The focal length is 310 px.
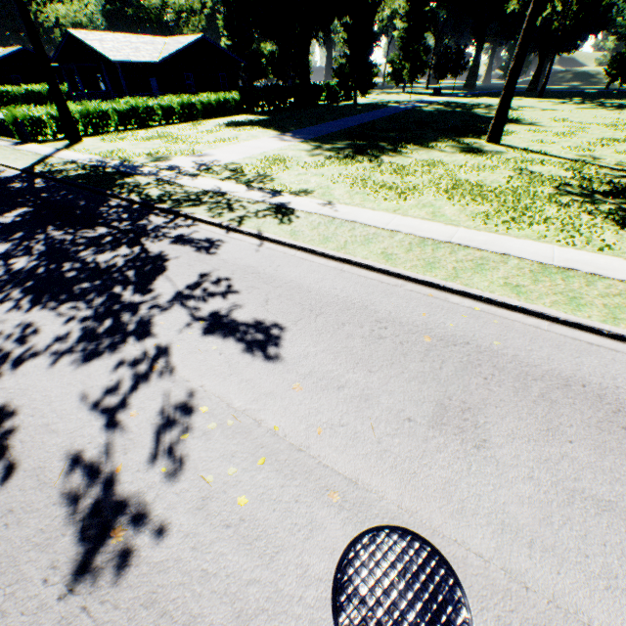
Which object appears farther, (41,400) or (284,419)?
(41,400)

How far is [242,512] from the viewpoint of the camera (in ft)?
10.5

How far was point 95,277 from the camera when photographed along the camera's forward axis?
6926 millimetres

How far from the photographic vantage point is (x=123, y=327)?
219 inches

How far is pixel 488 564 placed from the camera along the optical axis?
2842 mm

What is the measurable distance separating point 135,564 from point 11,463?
210 centimetres

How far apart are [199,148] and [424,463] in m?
20.8

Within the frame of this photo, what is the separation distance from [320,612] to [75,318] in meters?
5.94

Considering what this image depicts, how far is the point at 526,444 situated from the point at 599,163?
58.6ft

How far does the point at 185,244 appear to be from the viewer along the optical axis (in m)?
8.27

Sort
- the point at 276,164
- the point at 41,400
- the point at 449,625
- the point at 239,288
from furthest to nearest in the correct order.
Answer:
1. the point at 276,164
2. the point at 239,288
3. the point at 41,400
4. the point at 449,625

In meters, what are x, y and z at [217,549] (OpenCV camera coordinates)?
(-0.90, 2.23, 2.95)

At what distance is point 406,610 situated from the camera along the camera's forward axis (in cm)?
261

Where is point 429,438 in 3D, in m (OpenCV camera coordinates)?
(1.43, 1.53, 3.82)

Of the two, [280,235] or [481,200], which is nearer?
[280,235]

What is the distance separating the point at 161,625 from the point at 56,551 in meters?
1.30

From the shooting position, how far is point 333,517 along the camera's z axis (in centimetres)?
315

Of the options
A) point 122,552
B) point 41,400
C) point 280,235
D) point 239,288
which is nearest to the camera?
point 122,552

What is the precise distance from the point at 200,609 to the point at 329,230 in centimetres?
778

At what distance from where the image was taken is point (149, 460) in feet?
11.9

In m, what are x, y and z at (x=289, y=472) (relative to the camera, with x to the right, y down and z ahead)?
(-0.27, 1.79, 3.51)

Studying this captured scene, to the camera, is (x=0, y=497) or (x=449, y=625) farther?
(x=0, y=497)

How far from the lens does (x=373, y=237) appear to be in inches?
324
